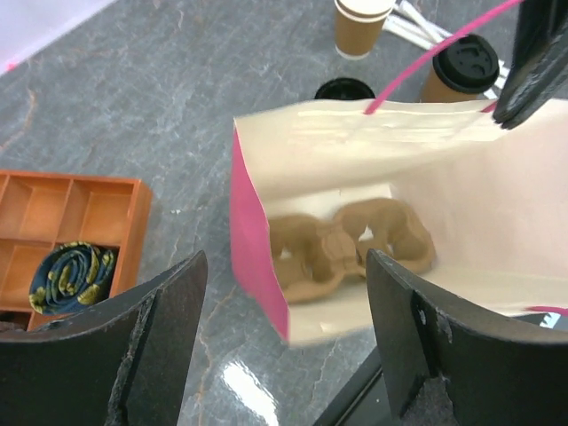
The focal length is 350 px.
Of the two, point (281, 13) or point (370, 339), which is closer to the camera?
point (370, 339)

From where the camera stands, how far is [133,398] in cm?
7.9

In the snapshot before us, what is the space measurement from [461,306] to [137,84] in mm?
600

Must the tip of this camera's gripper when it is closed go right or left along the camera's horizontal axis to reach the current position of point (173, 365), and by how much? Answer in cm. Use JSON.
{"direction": "left", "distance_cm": 3.4}

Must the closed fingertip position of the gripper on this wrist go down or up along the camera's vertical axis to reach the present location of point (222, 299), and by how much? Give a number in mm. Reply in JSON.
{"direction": "down", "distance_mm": 92}

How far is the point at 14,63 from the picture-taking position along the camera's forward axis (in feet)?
1.859

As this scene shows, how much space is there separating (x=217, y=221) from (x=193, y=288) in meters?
0.365

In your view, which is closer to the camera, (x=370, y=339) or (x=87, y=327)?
(x=87, y=327)

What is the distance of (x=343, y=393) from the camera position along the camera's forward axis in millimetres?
419

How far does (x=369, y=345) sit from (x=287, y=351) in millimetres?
104

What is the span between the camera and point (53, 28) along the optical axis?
58.4 centimetres

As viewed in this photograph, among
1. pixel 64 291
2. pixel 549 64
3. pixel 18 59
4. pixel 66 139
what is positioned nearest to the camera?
pixel 549 64

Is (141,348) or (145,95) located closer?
(141,348)

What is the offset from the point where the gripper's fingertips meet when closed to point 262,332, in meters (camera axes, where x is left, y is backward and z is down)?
(0.032, -0.290, 0.131)

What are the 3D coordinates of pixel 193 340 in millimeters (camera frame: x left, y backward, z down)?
(35, -127, 46)

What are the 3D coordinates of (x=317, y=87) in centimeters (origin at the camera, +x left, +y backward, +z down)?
(-4.6, -56.2, -20.5)

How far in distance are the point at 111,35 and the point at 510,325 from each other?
0.707m

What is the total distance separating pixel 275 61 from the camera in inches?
22.72

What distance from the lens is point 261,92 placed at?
1.825ft

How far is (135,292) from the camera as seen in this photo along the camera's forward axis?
0.319 feet

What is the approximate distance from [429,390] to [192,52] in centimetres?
62.0

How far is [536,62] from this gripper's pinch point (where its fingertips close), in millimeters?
145

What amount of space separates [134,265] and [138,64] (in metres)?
0.341

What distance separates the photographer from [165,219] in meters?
0.485

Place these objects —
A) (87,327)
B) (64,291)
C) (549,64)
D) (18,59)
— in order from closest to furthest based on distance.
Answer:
1. (87,327)
2. (549,64)
3. (64,291)
4. (18,59)

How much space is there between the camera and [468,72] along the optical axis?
1.468 feet

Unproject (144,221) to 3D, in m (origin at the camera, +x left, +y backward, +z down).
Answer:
(0.197, -0.472, 0.010)
